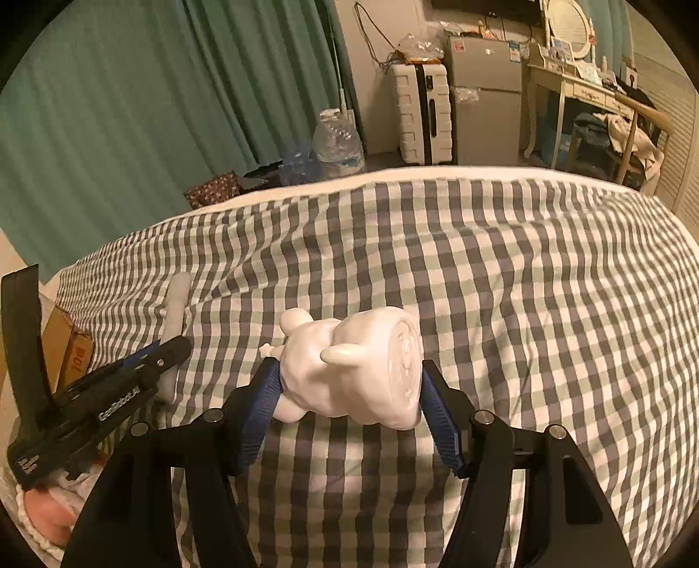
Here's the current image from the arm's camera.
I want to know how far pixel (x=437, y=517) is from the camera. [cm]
Somewhere near 9.1 centimeters.
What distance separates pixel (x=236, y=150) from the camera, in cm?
Pixel (x=236, y=150) sits about 153.0 centimeters away.
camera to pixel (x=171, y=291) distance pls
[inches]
The depth is 8.3 inches.
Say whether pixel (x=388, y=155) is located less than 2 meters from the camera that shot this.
Yes.
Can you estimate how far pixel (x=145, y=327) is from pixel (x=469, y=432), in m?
About 0.266 meters, straight-line.
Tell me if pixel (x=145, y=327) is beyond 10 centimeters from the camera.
Yes.
